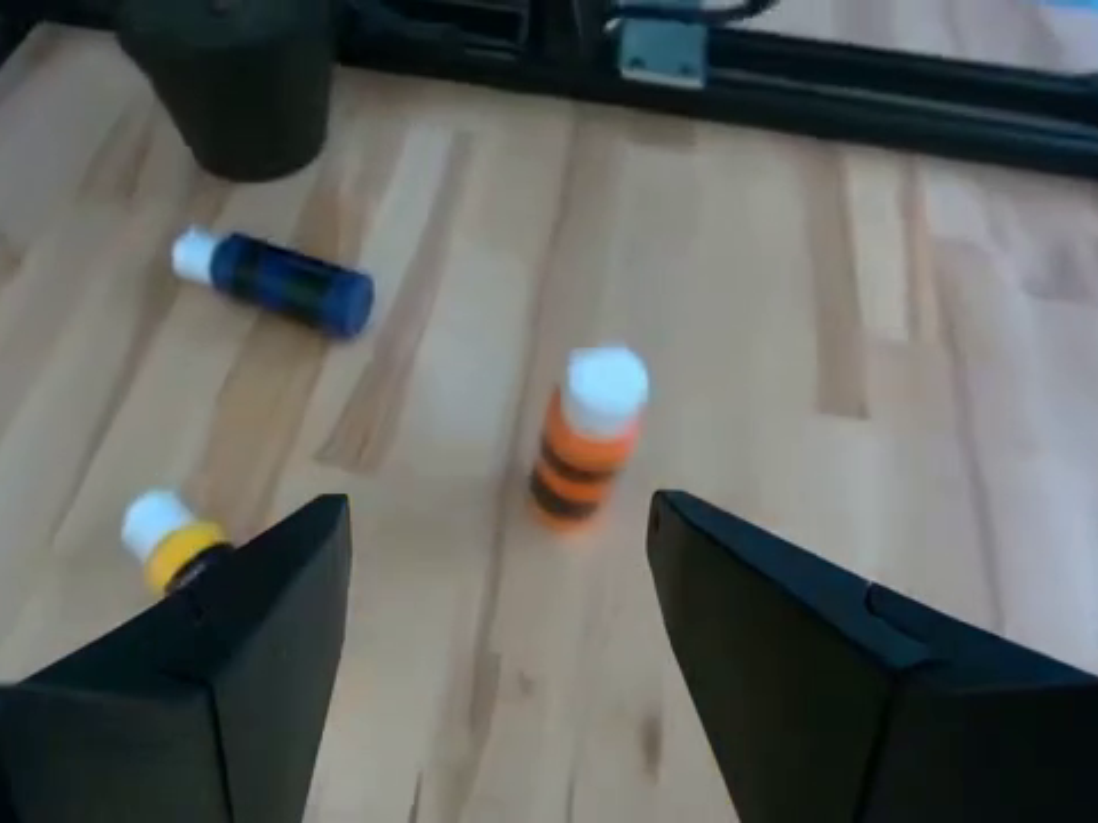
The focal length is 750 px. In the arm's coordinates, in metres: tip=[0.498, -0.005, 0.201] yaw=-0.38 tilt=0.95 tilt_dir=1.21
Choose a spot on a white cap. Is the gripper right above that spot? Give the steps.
White cap: pixel (605, 387)
Spot straight below the gripper: (489, 758)
Gap right in the picture: about 0.039 m
Gap up in the picture: about 0.097 m
Picture right, in the arm's axes = (cos(yaw), sin(yaw)) = (cos(-0.38), sin(-0.38)) = (0.929, -0.371)
Picture up, in the arm's axes = (-sin(yaw), cos(yaw)) = (0.371, 0.929)
Move = gap right * picture right + gap up * picture up = 0.039 * (0.929, -0.371) + 0.097 * (0.371, 0.929) = (0.072, 0.076) m
New position = tip + move = (0.498, -0.005) + (0.072, 0.076) = (0.570, 0.071) m
Distance to move = sqrt(0.072^2 + 0.076^2) = 0.105 m
Lined up (within 0.02 m)? 0.105 >= 0.02, so no
